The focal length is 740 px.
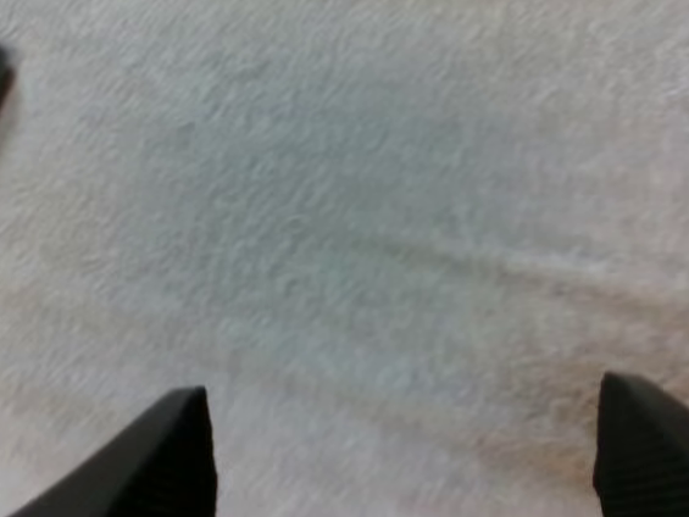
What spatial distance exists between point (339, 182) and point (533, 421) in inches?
5.46

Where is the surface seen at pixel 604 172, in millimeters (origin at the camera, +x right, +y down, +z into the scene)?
(107, -35, 305)

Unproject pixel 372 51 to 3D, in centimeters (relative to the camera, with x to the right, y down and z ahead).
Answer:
(1.3, -9.9, 35.7)

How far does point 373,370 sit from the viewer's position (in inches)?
12.85

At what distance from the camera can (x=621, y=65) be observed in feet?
1.023

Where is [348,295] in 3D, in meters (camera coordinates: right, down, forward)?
(0.002, 0.017, 0.338)

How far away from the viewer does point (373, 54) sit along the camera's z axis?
35.6cm

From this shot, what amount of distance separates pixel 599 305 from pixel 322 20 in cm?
19.2

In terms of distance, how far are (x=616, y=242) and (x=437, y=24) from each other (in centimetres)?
13.1

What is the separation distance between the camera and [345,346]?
0.334m

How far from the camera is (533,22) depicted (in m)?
0.330

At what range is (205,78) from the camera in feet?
1.285

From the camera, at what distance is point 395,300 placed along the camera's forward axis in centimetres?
32.9

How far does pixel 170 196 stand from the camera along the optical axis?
387mm

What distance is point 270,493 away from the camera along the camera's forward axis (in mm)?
335

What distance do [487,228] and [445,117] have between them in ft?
0.183

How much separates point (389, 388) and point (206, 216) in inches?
5.11

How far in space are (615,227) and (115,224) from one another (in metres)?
0.251
